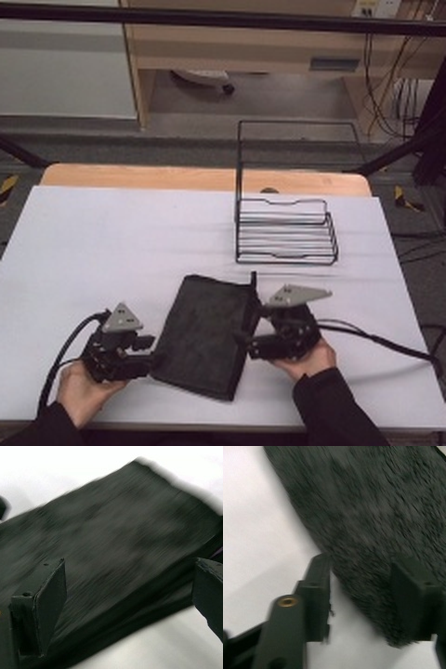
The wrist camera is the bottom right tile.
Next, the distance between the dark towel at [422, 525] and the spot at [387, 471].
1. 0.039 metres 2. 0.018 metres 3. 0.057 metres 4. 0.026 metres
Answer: 3. 0.057 metres
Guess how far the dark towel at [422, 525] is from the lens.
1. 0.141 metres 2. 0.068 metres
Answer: 1. 0.141 metres
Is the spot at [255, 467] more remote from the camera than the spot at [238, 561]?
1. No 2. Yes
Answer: 2. Yes
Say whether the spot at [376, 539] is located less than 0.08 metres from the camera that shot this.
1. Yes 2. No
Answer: 2. No
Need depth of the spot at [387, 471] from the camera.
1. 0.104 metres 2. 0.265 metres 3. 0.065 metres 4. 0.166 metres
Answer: 4. 0.166 metres
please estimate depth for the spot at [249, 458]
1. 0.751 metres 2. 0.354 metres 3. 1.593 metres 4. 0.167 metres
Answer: 4. 0.167 metres
